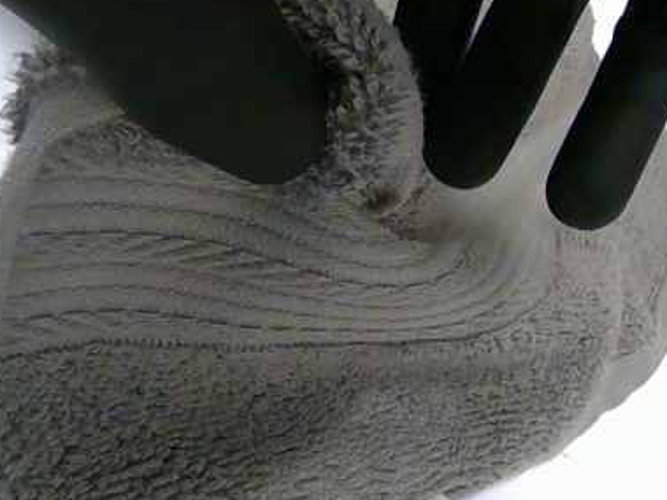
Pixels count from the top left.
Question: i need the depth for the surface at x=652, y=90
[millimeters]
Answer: About 117 mm from the camera.

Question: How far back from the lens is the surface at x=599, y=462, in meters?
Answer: About 0.217 m.

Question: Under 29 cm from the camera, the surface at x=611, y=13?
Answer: no

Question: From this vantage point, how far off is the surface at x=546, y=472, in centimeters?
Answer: Looks like 20.3 cm.

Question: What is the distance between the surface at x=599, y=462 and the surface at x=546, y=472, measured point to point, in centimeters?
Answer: Straight line: 2.5 cm.

